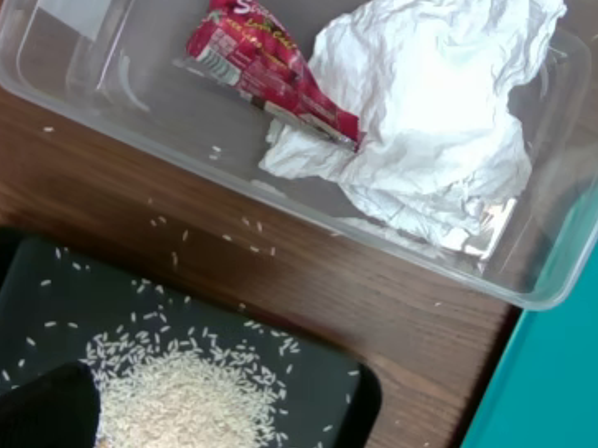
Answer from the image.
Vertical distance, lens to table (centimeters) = 37.4
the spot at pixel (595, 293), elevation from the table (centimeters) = 0.0
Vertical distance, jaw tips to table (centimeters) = 27.9
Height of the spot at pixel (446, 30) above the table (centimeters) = 4.8
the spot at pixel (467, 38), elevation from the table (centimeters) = 4.9
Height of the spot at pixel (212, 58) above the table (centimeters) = 2.0
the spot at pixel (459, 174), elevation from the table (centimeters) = 3.0
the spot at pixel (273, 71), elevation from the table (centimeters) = 3.4
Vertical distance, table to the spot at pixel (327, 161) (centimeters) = 2.7
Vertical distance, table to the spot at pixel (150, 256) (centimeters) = 0.0
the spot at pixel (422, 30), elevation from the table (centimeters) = 4.7
